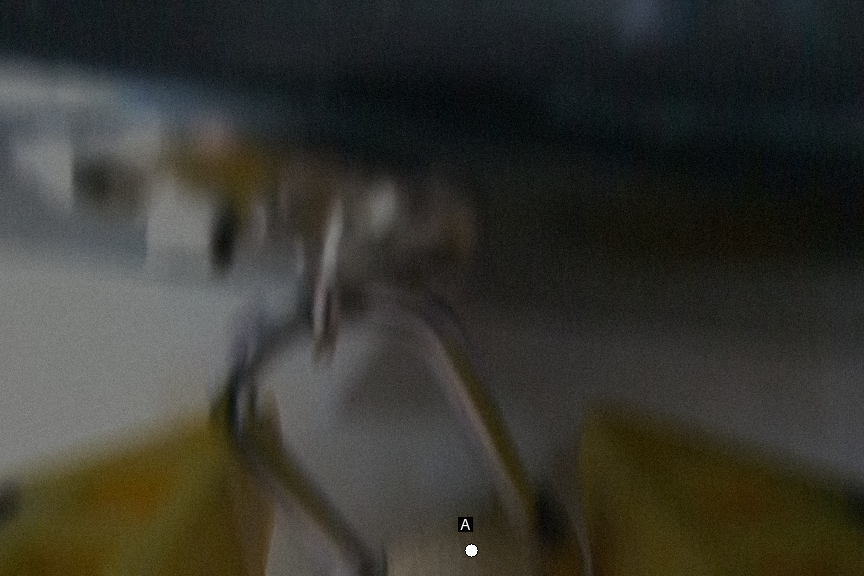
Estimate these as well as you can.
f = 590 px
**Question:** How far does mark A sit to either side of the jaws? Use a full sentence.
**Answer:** The left/right gap between the gripper fingers and mark A measures 5 millimeters right.

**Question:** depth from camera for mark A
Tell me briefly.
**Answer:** The scene depth at mark A is 74 millimeters.

